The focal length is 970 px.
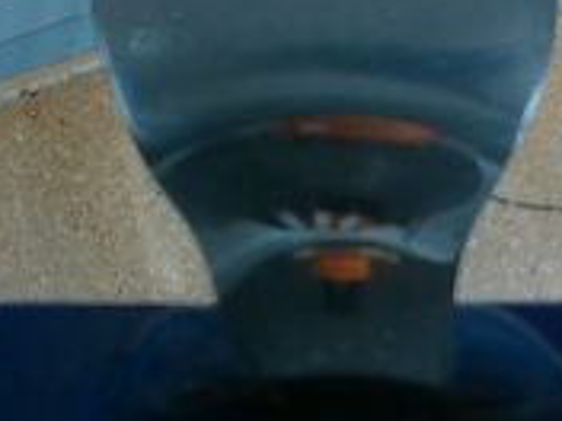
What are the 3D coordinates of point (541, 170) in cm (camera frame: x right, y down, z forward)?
(9.3, -1.4, 35.4)

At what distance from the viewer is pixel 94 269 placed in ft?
1.094

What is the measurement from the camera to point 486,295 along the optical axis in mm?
346

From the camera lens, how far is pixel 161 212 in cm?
33.9

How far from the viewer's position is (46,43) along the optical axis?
0.904 feet

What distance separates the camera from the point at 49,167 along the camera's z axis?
1.108 ft

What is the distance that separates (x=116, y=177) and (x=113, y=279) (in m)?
0.036

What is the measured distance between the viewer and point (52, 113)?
1.119 feet

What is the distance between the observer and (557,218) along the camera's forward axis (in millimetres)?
352

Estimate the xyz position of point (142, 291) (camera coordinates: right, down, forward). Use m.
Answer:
(-0.048, 0.028, 0.334)

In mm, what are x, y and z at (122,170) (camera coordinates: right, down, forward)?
(-56, -14, 340)

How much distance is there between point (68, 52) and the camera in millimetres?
278

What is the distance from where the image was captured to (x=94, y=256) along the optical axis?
334mm
